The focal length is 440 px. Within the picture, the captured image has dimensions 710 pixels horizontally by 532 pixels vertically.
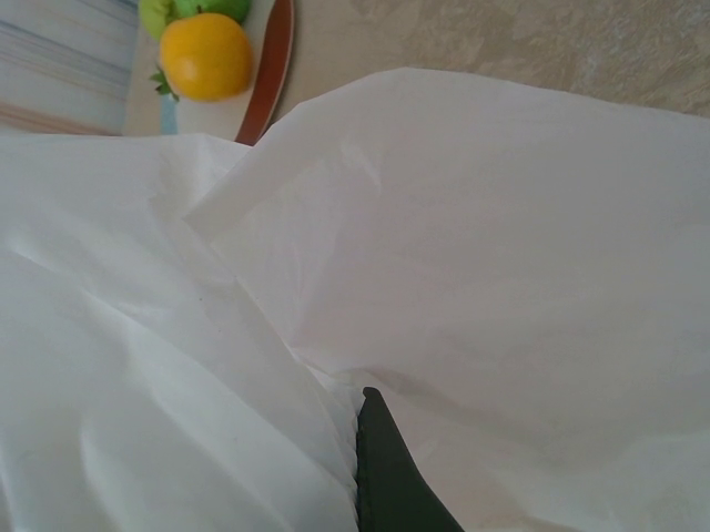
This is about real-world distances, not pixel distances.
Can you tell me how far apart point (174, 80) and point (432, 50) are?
238 mm

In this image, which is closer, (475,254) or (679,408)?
(679,408)

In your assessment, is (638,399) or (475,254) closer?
(638,399)

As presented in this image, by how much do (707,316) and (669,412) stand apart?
0.043 metres

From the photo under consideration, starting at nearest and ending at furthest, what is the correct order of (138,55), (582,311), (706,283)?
(706,283)
(582,311)
(138,55)

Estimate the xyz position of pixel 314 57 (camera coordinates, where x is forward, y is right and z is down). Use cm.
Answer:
(36.7, -3.2, -17.4)

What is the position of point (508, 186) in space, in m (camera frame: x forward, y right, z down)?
(0.229, 0.082, -0.040)

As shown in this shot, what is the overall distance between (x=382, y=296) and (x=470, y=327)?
2.01 inches

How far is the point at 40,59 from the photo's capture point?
2.044ft

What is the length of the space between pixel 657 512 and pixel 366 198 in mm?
196

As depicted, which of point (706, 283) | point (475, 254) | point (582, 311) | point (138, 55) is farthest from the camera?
point (138, 55)

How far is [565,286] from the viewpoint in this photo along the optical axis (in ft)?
0.684

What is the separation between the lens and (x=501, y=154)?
232 mm

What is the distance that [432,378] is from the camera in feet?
0.723

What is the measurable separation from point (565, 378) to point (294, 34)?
13.85 inches

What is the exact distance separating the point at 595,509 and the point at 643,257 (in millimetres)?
110

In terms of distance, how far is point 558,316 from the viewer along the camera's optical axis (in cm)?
20.7

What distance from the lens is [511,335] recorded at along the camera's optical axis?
215 mm

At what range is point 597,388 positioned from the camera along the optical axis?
0.641 ft

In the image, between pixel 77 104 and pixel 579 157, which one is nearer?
pixel 579 157

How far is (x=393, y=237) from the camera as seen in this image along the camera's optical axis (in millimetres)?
247

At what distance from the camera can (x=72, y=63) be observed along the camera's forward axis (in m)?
0.650

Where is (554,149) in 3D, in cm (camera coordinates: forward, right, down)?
(22.0, 10.2, -5.8)
